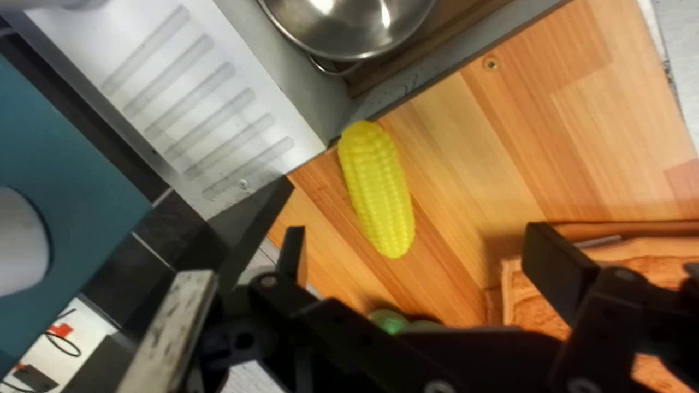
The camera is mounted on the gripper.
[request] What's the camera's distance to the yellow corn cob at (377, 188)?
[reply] I'd estimate 22.1 cm.
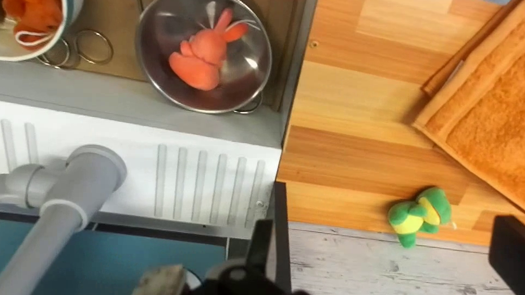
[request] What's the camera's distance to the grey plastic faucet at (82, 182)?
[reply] I'd estimate 32.0 cm.
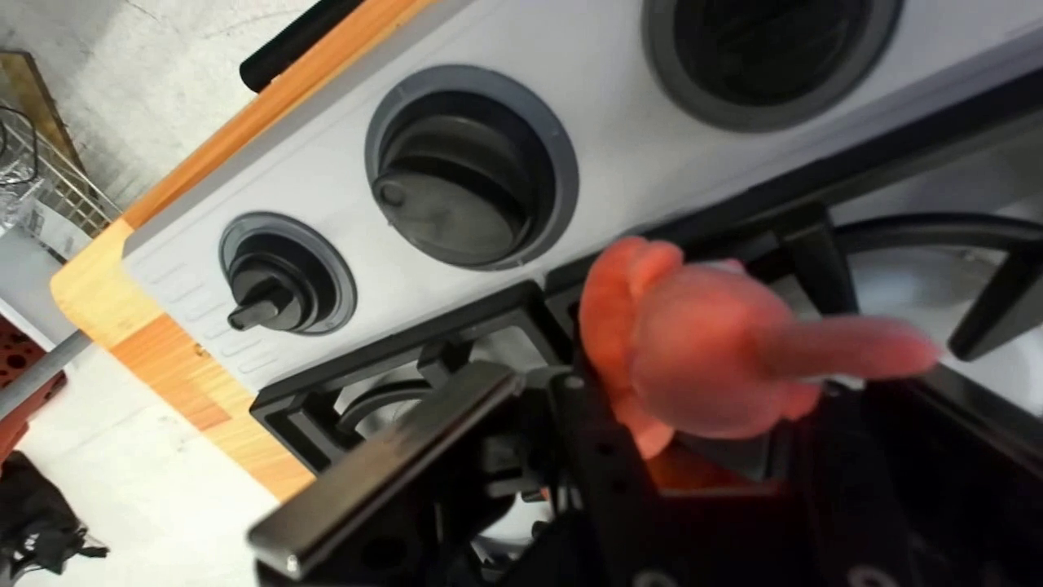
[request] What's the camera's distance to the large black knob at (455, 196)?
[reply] I'd estimate 14.4 cm.
